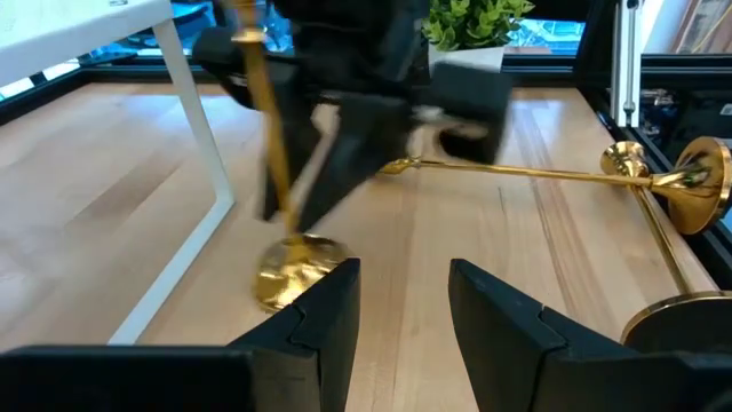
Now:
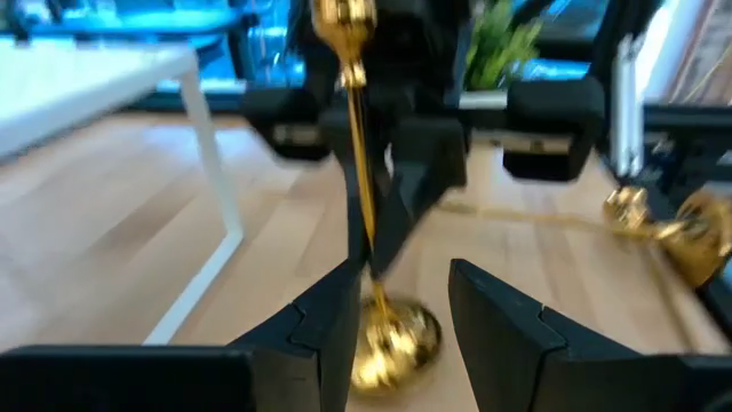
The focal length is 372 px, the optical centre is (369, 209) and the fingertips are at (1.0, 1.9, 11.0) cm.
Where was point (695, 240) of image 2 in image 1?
[693, 189]
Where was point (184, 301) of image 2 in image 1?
[174, 267]
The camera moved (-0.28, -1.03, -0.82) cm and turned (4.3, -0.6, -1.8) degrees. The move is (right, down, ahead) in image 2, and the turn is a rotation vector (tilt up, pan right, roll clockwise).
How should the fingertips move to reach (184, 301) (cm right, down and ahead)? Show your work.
In image 1: (174, 267)
Lens distortion: small
Without the rotation = (174, 267) rotated by (-4.3, 0.6, 1.8) degrees = (174, 289)
Shift in y = 289 - 301 = -12 px
Pixels from centre = 289 - 209 = 80 px
Depth = (focal length * move down - pixels from centre * move ahead) / shift = (372 * (-1.03) - 80 * (-0.82)) / (-12) = (-383.16 - (-65.6)) / (-12) = -317.56 / (-12) = 26.5 cm
Right of the camera = (x - centre x) * depth / focal length = (184 - 369) * 26.5 / 372 = -13.2 cm
Down from the camera = (y - centre y) * depth / focal length = (301 - 209) * 26.5 / 372 = 6.6 cm
From the fingertips = (right, down, depth) - fingertips = (-13.2, 6.6, 26.5) - (1.0, 1.9, 11.0) = (-14.2, 4.7, 15.5) cm
Between the fingers? no
